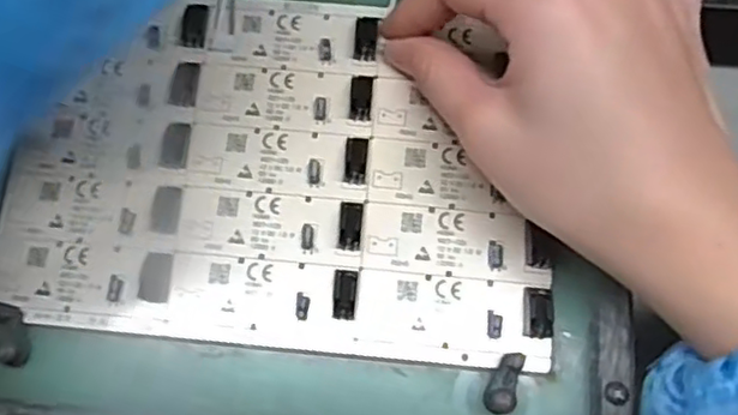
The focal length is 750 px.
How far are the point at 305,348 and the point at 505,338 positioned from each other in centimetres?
6.8

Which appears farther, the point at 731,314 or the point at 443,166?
the point at 443,166

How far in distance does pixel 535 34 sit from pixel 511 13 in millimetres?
11

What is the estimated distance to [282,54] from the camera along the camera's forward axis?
0.921 feet

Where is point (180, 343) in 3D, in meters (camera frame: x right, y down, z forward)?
(-0.064, 0.046, 0.252)

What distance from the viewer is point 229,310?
0.256 m

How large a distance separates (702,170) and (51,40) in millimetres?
173

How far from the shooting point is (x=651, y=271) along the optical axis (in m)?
0.217

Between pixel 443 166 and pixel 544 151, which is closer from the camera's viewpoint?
pixel 544 151

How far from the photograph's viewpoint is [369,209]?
0.878 feet

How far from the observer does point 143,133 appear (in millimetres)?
269

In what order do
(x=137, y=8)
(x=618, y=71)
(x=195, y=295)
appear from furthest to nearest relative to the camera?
(x=195, y=295) > (x=618, y=71) > (x=137, y=8)

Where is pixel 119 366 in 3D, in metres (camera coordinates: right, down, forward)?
(-0.084, 0.054, 0.248)

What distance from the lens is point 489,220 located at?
269 millimetres

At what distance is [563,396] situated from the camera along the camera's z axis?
0.257 metres

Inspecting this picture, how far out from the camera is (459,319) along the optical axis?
10.24 inches

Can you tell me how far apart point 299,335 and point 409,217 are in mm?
57

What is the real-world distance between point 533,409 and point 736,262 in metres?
0.083

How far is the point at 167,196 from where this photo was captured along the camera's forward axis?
0.265 meters

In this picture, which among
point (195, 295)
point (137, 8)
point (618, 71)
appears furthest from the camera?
point (195, 295)

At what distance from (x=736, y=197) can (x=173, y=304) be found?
0.580ft

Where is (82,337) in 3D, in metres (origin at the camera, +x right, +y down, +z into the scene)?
(-0.098, 0.045, 0.250)
